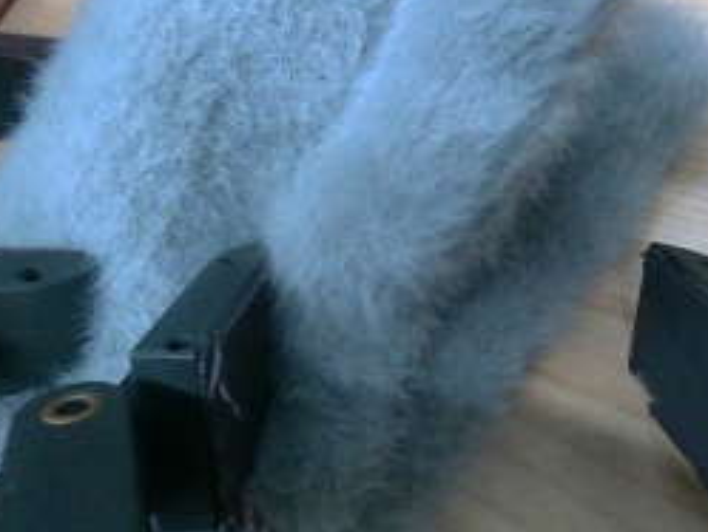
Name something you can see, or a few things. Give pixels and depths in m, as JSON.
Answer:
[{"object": "separate ridge", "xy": [467, 163], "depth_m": 0.074}]

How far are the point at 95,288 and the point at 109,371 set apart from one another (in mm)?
11

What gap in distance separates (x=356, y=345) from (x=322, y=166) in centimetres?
2.4

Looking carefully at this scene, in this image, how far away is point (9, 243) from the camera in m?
0.096

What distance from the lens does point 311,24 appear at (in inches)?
3.41

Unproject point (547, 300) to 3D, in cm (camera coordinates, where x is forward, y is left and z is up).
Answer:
(9.8, -3.1, -0.6)

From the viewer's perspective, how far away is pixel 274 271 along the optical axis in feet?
0.268

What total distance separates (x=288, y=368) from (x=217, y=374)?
0.016 meters

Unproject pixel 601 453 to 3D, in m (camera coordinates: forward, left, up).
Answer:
(0.100, -0.041, -0.031)

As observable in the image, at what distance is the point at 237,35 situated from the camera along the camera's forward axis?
8.8 cm

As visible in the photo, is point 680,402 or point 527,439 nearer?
point 680,402

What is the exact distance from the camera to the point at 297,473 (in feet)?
0.266

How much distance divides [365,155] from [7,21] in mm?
210

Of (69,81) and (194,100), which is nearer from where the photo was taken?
(194,100)

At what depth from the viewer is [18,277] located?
80 mm

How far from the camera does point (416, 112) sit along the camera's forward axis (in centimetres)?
7.7

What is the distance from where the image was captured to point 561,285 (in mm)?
97
